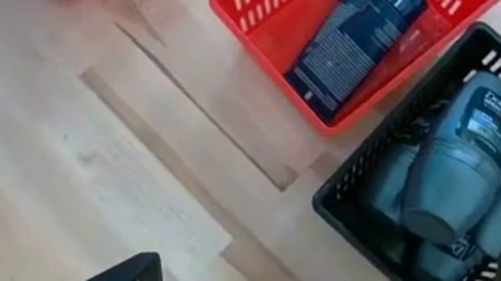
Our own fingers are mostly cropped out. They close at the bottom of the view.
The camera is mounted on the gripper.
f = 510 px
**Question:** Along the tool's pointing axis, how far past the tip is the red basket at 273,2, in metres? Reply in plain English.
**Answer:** Along the gripper's pointing direction, the red basket at 273,2 lies ahead of the fingertips by 0.265m.

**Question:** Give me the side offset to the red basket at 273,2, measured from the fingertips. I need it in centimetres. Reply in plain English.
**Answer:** To line the gripper up with the red basket at 273,2, it needs to move 2.5cm to the left.

